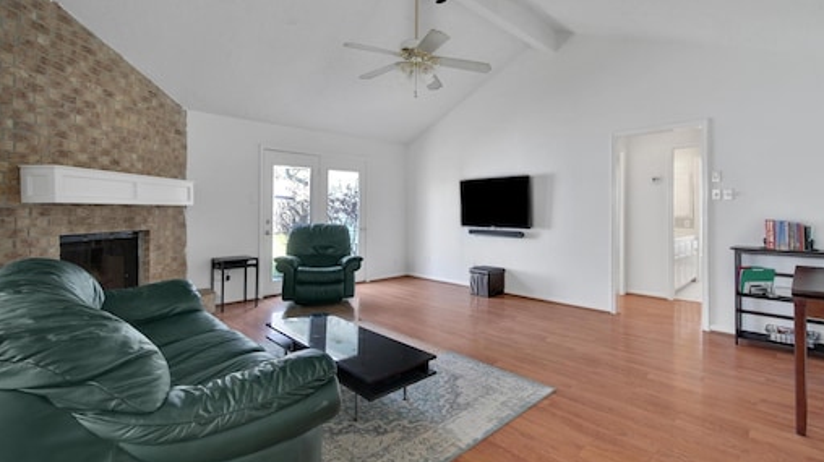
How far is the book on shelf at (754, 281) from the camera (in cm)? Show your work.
Endpoints: (738, 280), (775, 280)
Physical span ≈ 32.8 cm
Span in pixels = 775 − 738 = 37 px
Focal length ≈ 410 px
Depth = focal length × physical span ÷ span in pixels = 410 × 32.8 ÷ 37 = 363.5 cm
